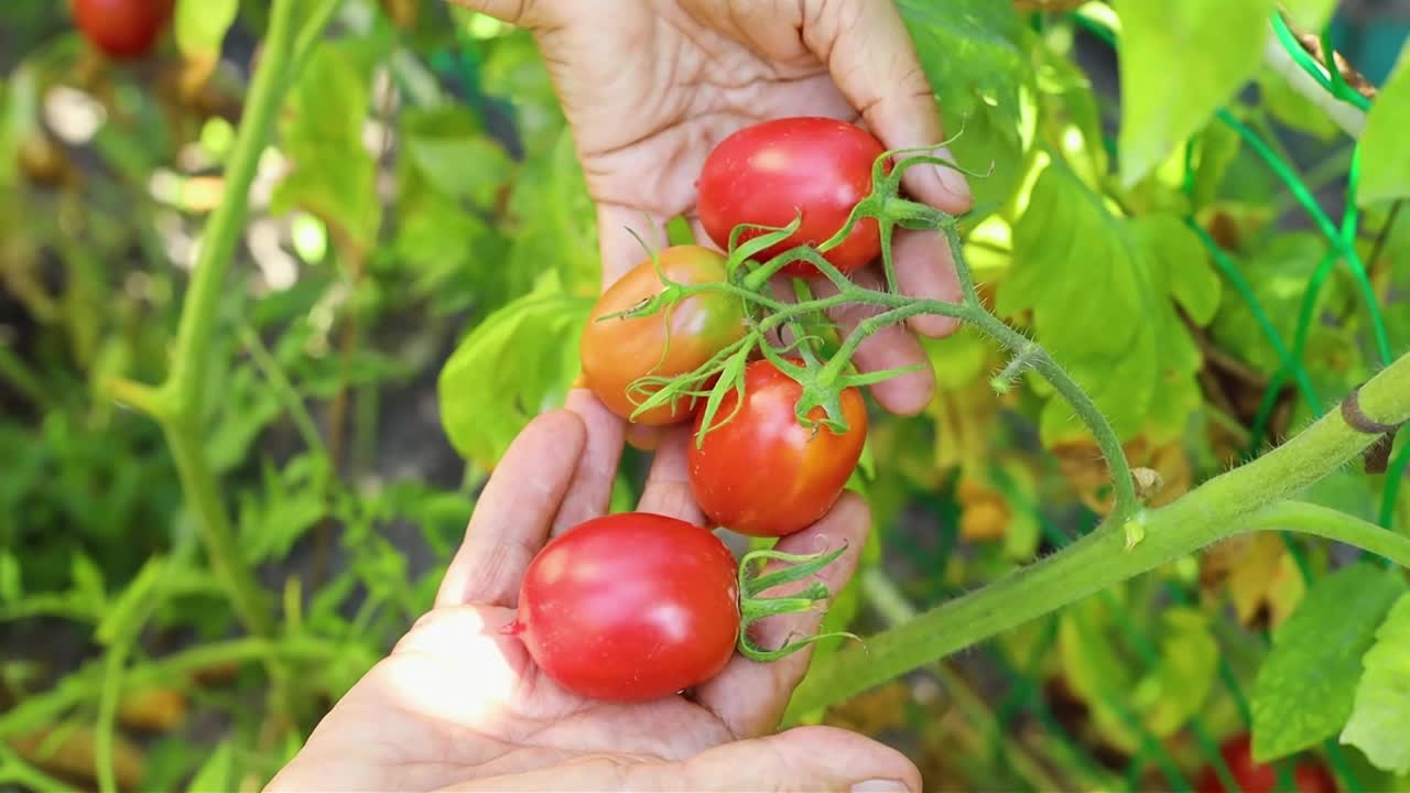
depth to the ripe red tomato at (629, 608): 0.470m
the ripe red tomato at (629, 608) width: 0.047m
the cluster of tomatoes at (748, 447) camera depth: 0.489m
real length of the cluster of tomatoes at (748, 447): 0.164m
